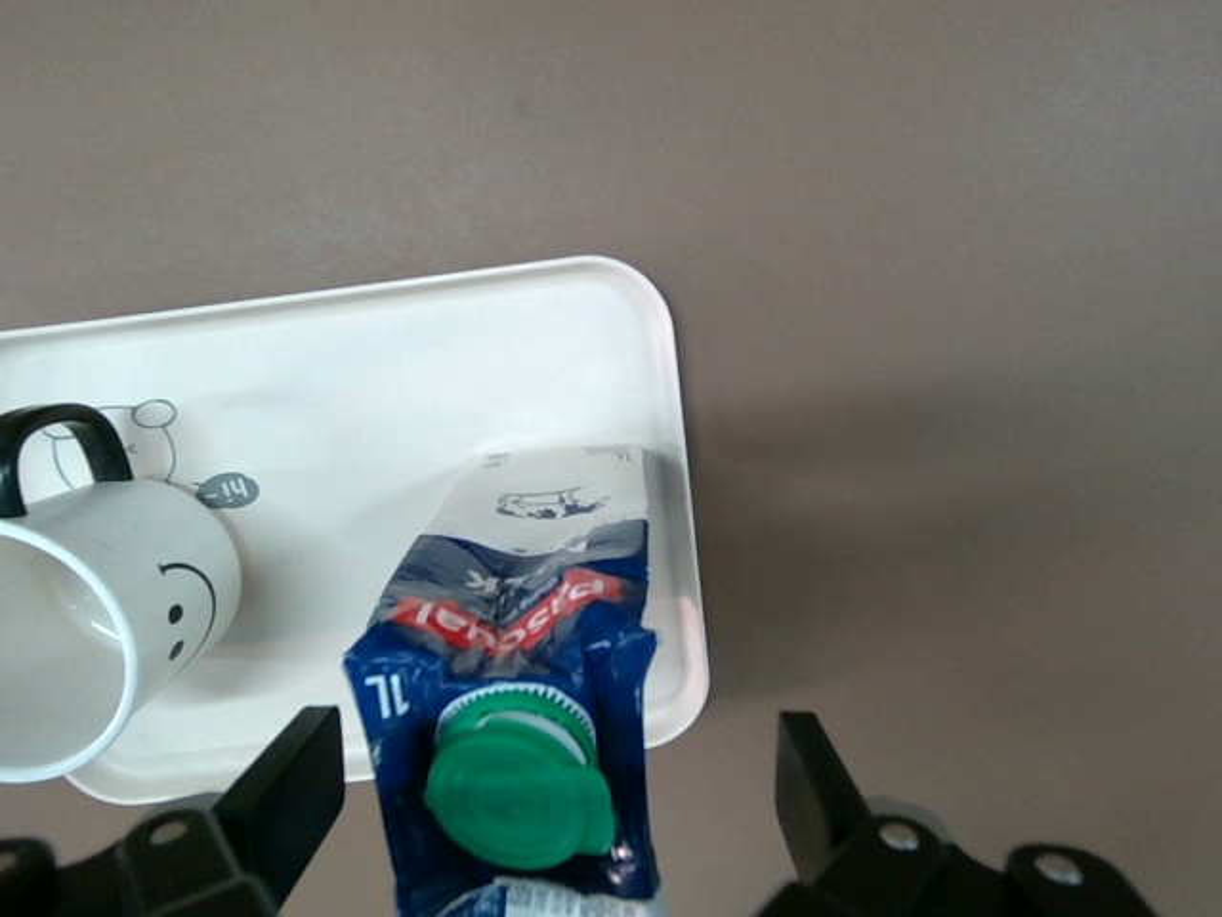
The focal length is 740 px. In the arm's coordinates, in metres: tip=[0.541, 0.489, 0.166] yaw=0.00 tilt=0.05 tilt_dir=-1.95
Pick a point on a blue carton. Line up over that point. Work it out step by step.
Blue carton: at (501, 640)
Spot straight below the gripper: (567, 730)
Gap right in the picture ≈ -0.012 m
Gap up in the picture ≈ 0.025 m
Picture right, in the arm's axes = (cos(yaw), sin(yaw)) = (cos(0.00), sin(0.00)) = (1.000, 0.000)
Picture up, in the arm's axes = (-sin(yaw), cos(yaw)) = (0.000, 1.000)
Move = gap right × picture right + gap up × picture up = -0.012 × (1.000, 0.000) + 0.025 × (0.000, 1.000) = (-0.012, 0.025) m
Goal = tip + move = (0.541, 0.489) + (-0.012, 0.025) = (0.529, 0.514) m
Distance to move = √((-0.012)² + 0.025²) = 0.028 m
Lined up before moving (within 0.02 m)? 0.028 ≥ 0.02, so no
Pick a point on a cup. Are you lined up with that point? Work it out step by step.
Cup: at (115, 608)
Spot straight below the gripper: (567, 730)
Gap right in the picture ≈ -0.154 m
Gap up in the picture ≈ 0.000 m
Picture right, in the arm's axes = (cos(yaw), sin(yaw)) = (cos(0.00), sin(0.00)) = (1.000, 0.000)
Picture up, in the arm's axes = (-sin(yaw), cos(yaw)) = (0.000, 1.000)
Move = gap right × picture right + gap up × picture up = -0.154 × (1.000, 0.000) + 0.000 × (0.000, 1.000) = (-0.154, 0.000) m
Goal = tip + move = (0.541, 0.489) + (-0.154, 0.000) = (0.387, 0.489) m
Distance to move = √((-0.154)² + 0.000²) = 0.154 m
Lined up (within 0.02 m)? 0.154 ≥ 0.02, so no
